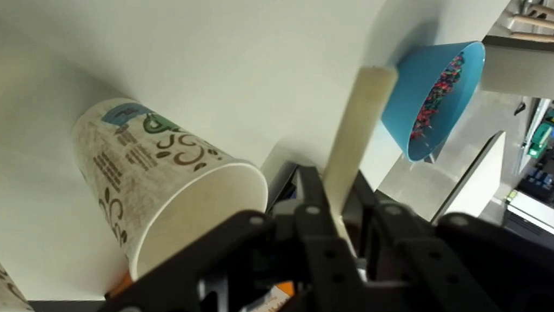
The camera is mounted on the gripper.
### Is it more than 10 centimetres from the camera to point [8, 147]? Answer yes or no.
Yes.

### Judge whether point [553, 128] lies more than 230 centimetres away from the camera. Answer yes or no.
Yes.

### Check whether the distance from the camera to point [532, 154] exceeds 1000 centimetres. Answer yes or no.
No.

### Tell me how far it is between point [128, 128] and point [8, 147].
Approx. 7.0 centimetres.

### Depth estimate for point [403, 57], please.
Approx. 52.9 centimetres.

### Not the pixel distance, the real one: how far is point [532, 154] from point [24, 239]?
Approx. 558.1 centimetres.

